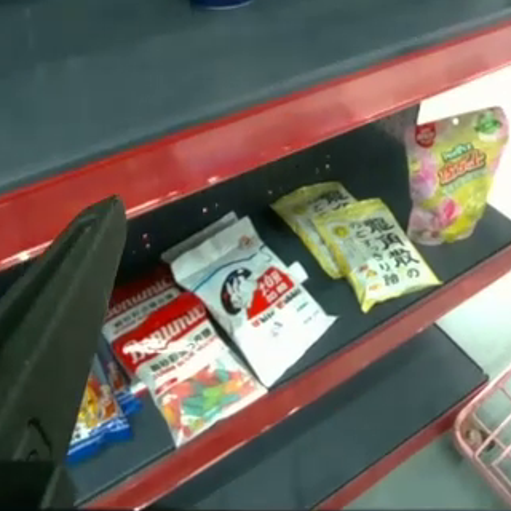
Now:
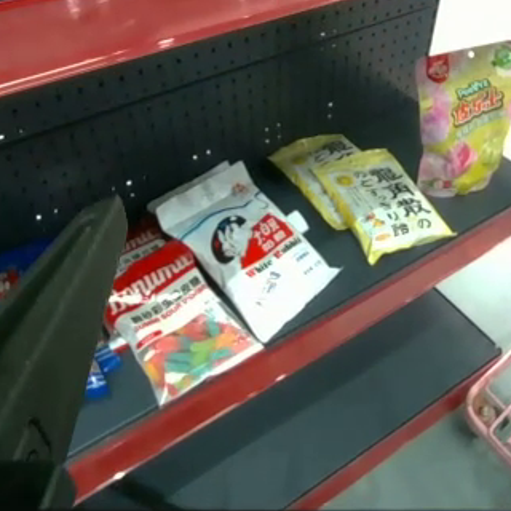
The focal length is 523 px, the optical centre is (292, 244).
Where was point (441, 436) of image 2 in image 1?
[431, 458]
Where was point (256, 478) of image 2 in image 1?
[258, 499]
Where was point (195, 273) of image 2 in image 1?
[206, 325]
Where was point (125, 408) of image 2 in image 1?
[145, 448]
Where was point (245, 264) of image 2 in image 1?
[250, 315]
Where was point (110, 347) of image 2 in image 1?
[131, 391]
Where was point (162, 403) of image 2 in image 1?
[178, 443]
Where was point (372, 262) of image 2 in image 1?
[366, 310]
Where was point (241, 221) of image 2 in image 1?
[247, 273]
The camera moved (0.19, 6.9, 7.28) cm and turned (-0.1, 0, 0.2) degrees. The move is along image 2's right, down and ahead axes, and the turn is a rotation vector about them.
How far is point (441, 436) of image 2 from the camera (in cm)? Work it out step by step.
Same point in image 1: (431, 458)
Lens distortion: small
Corrected for the turn = (431, 458) rotated by (0.1, 0, -0.2) degrees = (432, 456)
Parallax in y = 456 - 436 = 20 px
Pixels from centre = 456 - 244 = 212 px
Depth = (focal length * move down - pixels from centre * move ahead) / parallax = (523 * 6.9 - 212 * 7.28) / 20 = (3608.7 - 1543.36) / 20 = 2065.34 / 20 = 103.3 cm
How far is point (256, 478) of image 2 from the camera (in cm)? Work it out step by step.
Same point in image 1: (258, 499)
Lens distortion: small
Corrected for the turn = (258, 499) rotated by (0.1, 0, -0.2) degrees = (259, 498)
Parallax in y = 498 - 478 = 20 px
Pixels from centre = 498 - 244 = 254 px
Depth = (focal length * move down - pixels from centre * move ahead) / parallax = (523 * 6.9 - 254 * 7.28) / 20 = (3608.7 - 1849.12) / 20 = 1759.58 / 20 = 88.0 cm
